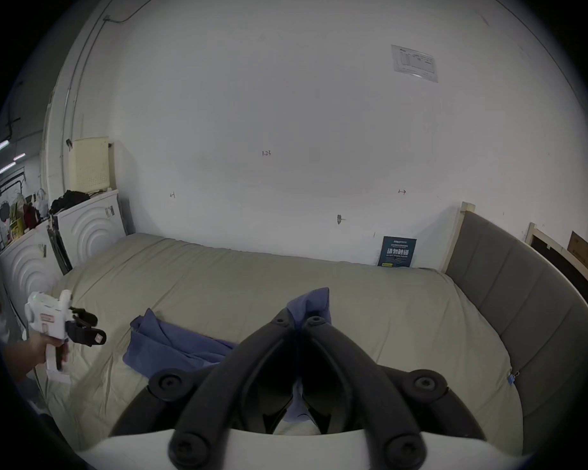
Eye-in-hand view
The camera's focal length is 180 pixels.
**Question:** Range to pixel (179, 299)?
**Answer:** 0.521 m.

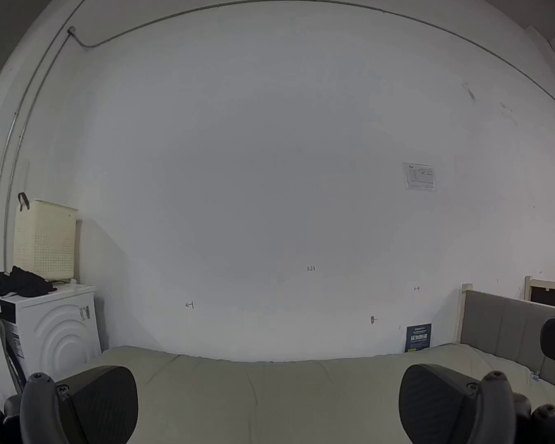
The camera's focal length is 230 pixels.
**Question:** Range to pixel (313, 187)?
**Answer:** 1.204 m.

